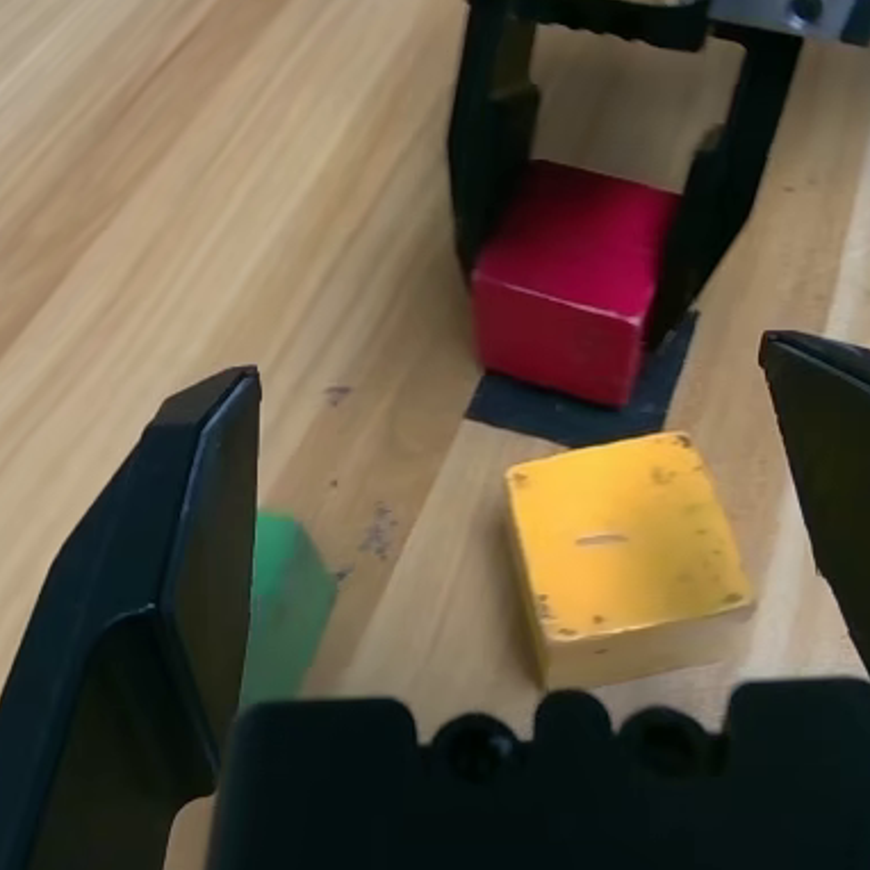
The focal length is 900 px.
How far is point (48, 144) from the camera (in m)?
0.314
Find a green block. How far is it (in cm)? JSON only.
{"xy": [294, 591], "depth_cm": 18.5}
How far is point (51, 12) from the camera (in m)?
0.363
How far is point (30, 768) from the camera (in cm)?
6.3
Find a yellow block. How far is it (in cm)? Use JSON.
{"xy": [638, 591], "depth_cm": 16.5}
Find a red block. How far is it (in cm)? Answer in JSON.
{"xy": [572, 258], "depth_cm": 21.3}
